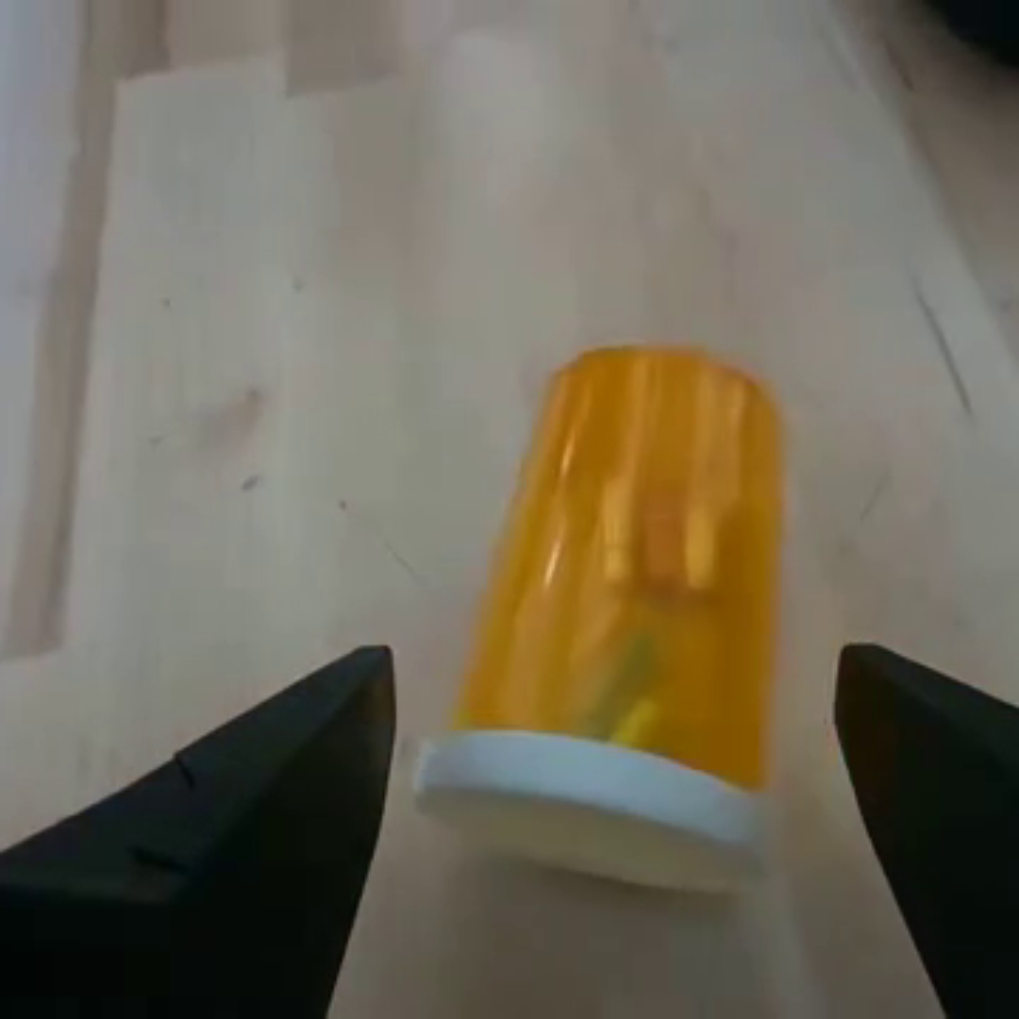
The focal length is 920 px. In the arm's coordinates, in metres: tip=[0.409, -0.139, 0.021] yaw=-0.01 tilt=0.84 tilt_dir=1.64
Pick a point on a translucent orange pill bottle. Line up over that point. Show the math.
Translucent orange pill bottle: pixel (624, 595)
Where the gripper would land: (624, 677)
Error right in the picture ≈ 0.000 m
Error up in the picture ≈ 0.008 m
Picture right, in the arm's axes = (cos(yaw), sin(yaw)) = (cos(-0.01), sin(-0.01)) = (1.000, -0.010)
Picture up, in the arm's axes = (-sin(yaw), cos(yaw)) = (0.010, 1.000)
Move = error right × picture right + error up × picture up = 0.000 × (1.000, -0.010) + 0.008 × (0.010, 1.000) = (0.000, 0.008) m
Target = tip + move = (0.409, -0.139) + (0.000, 0.008) = (0.409, -0.131) m
Length of the move = √(0.000² + 0.008²) = 0.008 m
Lined up already (within 0.02 m)? 0.008 < 0.02, so yes
